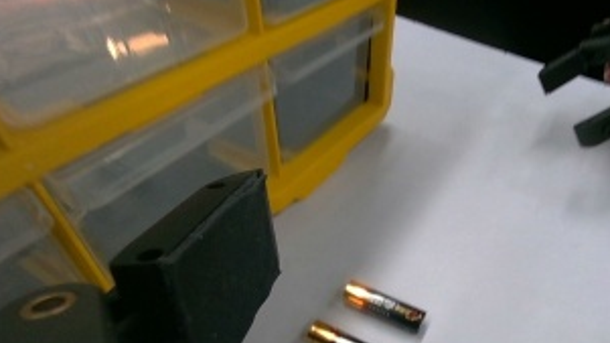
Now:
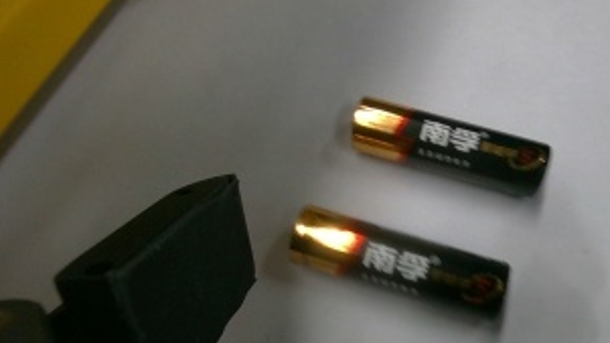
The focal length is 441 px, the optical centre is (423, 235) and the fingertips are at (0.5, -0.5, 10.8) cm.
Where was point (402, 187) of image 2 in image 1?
[360, 321]
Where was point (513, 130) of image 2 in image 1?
[416, 305]
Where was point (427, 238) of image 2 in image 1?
[365, 340]
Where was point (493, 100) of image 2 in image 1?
[411, 289]
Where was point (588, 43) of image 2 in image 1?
[463, 271]
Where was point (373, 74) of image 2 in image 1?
[359, 270]
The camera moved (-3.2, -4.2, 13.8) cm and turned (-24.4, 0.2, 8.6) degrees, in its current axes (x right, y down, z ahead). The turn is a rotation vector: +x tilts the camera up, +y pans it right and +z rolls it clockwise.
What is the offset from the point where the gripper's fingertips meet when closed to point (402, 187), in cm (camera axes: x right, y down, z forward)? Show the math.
In image 1: (360, 321)
Lens distortion: small
Without the rotation = (360, 321) rotated by (24.4, -0.2, -8.6) degrees = (357, 140)
Shift in y = 140 - 187 = -47 px
Pixels from centre = 140 - 235 = -95 px
Depth = (focal length · move down - pixels from centre · move ahead) / shift = (441 · (-4.2) - (-95) · 13.8) / (-47) = (-1852.2 - (-1311)) / (-47) = -541.2 / (-47) = 11.5 cm
Right of the camera = (x - centre x) · depth / focal length = (402 - 423) · 11.5 / 441 = -0.5 cm
Down from the camera = (y - centre y) · depth / focal length = (187 - 235) · 11.5 / 441 = -1.3 cm
Offset = (right, down, depth) - fingertips = (-0.5, -1.3, 11.5) - (0.5, -0.5, 10.8) = (-1.0, -0.8, 0.7) cm
Would closing now pinch that exact spot? maybe
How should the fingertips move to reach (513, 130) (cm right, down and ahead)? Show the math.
In image 1: (416, 305)
Lens distortion: small
Without the rotation = (416, 305) rotated by (24.4, -0.2, -8.6) degrees = (411, 115)
Shift in x = 411 - 513 = -102 px
Pixels from centre = 411 - 423 = -12 px
Depth = (focal length · move right - pixels from centre · move ahead) / shift = (441 · (-3.2) - (-12) · 13.8) / (-102) = (-1411.2 - (-165.6)) / (-102) = -1245.6 / (-102) = 12.2 cm
Right of the camera = (x - centre x) · depth / focal length = (513 - 423) · 12.2 / 441 = 2.5 cm
Down from the camera = (y - centre y) · depth / focal length = (130 - 235) · 12.2 / 441 = -2.9 cm
Offset = (right, down, depth) - fingertips = (2.5, -2.9, 12.2) - (0.5, -0.5, 10.8) = (2.0, -2.4, 1.4) cm
Would closing now pinch that exact spot? no
